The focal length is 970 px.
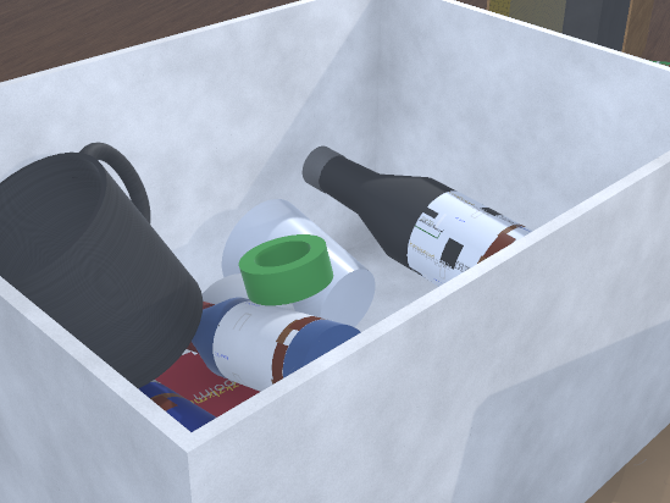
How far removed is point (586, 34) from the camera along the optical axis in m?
2.639

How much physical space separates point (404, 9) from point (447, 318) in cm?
38.4

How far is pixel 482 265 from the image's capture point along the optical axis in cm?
38.3

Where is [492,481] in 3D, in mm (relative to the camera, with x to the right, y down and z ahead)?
(75, 110, 462)

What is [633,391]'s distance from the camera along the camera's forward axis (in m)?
0.555

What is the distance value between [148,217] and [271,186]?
0.146m

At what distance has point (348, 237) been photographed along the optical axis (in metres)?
0.796

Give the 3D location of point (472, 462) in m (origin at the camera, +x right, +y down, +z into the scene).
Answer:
(0.063, 0.095, 0.438)

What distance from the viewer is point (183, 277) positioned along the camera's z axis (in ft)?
1.766

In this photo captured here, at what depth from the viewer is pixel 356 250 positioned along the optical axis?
0.800 m

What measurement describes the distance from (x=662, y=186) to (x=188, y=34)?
11.87 inches

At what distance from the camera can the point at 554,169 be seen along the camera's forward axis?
65.2cm

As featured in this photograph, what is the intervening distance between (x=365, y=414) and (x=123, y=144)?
1.010ft

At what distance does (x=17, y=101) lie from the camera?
1.765 feet

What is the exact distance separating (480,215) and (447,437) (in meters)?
0.216

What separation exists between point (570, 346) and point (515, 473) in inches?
2.75

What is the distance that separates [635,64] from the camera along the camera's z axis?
578 millimetres

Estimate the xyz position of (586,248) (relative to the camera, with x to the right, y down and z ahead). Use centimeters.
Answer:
(11.4, -0.1, 43.5)
